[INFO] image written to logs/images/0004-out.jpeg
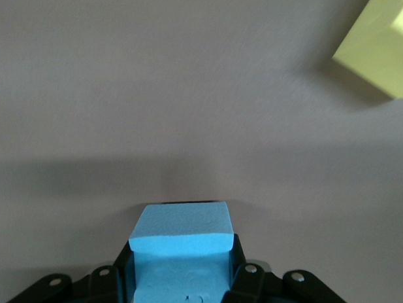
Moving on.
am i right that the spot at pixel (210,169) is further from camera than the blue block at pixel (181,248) Yes.
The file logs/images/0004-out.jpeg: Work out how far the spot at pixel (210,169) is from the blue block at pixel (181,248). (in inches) Roughly 3.3 inches.
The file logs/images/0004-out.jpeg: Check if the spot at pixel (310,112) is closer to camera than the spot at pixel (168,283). No.
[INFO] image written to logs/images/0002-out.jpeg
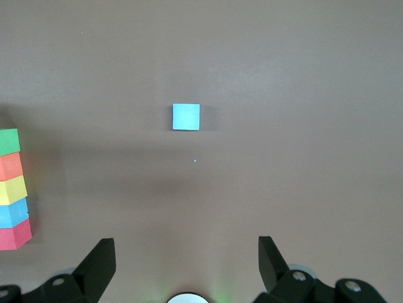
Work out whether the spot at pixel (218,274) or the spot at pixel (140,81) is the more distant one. The spot at pixel (218,274).
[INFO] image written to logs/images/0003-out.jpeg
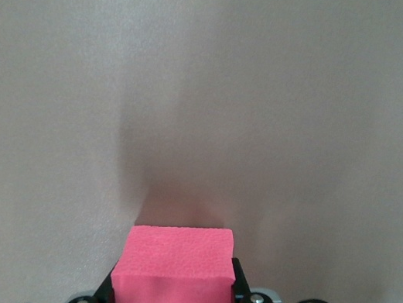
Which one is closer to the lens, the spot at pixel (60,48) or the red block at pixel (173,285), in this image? The red block at pixel (173,285).
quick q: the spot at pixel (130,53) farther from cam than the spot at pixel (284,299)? No.
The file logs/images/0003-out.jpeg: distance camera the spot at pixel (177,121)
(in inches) Roughly 6.8 inches.
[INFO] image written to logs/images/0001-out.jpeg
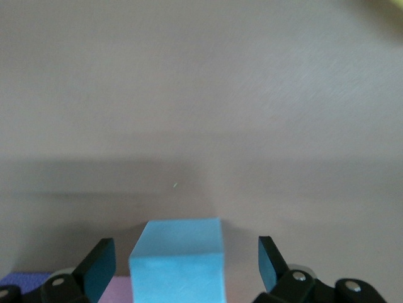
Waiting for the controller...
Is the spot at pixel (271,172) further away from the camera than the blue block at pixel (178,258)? Yes.
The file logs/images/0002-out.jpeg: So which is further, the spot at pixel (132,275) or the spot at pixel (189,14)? The spot at pixel (132,275).
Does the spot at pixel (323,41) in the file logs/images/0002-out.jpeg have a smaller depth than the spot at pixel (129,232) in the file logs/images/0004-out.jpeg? No.
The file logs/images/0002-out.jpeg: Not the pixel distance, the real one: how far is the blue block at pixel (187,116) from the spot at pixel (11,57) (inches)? Roughly 18.1 inches.
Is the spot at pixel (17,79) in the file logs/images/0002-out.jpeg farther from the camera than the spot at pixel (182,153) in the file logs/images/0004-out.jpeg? Yes.
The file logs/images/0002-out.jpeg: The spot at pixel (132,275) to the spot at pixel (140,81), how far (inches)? Roughly 21.2 inches.
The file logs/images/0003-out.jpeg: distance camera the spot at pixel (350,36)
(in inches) Roughly 6.7 inches.
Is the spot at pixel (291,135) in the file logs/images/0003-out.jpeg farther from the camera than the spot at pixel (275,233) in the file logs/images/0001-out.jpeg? No.
